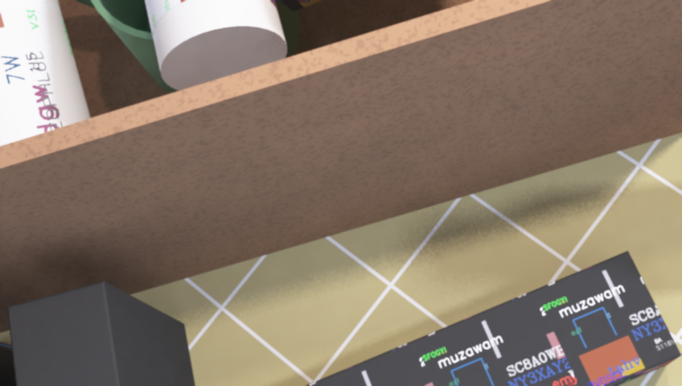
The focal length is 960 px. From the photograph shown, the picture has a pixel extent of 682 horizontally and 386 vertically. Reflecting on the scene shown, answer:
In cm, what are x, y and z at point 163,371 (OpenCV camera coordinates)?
(-7.3, 7.3, 39.3)

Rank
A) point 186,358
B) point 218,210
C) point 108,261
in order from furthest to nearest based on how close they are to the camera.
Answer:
point 186,358, point 108,261, point 218,210

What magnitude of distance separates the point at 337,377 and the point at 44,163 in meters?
0.157

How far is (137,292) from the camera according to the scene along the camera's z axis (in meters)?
0.452

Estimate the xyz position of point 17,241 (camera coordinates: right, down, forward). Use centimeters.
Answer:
(-11.8, 1.8, 35.0)

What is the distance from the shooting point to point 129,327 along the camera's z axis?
366mm

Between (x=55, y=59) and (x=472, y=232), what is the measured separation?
0.200 meters

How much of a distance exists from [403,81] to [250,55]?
0.081 meters

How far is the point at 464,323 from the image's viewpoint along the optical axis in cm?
39.1

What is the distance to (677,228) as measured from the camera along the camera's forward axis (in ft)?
1.390

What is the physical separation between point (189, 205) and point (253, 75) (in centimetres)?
9.0

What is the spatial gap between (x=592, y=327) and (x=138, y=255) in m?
0.188

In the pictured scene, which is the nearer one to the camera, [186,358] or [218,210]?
[218,210]

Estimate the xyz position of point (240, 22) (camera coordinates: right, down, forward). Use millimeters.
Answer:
(-36, -61, 344)

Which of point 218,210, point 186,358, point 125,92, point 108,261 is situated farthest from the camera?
point 125,92

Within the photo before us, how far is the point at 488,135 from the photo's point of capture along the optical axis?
0.374 m

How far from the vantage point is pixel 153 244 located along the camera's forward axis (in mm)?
393

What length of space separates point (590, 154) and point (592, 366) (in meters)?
0.102

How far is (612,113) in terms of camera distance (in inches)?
15.24

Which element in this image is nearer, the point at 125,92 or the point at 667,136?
the point at 667,136

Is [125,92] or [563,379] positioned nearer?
[563,379]

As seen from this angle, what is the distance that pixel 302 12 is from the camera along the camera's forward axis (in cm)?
47.9

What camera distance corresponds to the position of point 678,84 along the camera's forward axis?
374 mm
